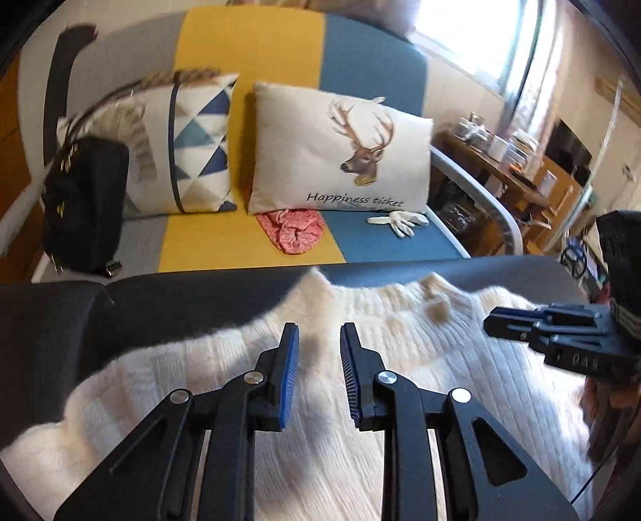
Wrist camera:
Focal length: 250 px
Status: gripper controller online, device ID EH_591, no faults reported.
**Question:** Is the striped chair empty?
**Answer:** No, it has things on it.

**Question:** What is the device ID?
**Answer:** EH_591

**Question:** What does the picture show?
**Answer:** A robot gripper is held over a white knitted garment on a black surface, with cushions, a bag and a pink cloth on a striped seat behind.

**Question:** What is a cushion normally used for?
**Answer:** It is used to make sitting or leaning more comfortable.

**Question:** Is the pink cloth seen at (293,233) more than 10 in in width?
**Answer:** No

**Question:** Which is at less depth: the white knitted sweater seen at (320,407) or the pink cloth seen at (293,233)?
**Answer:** white knitted sweater

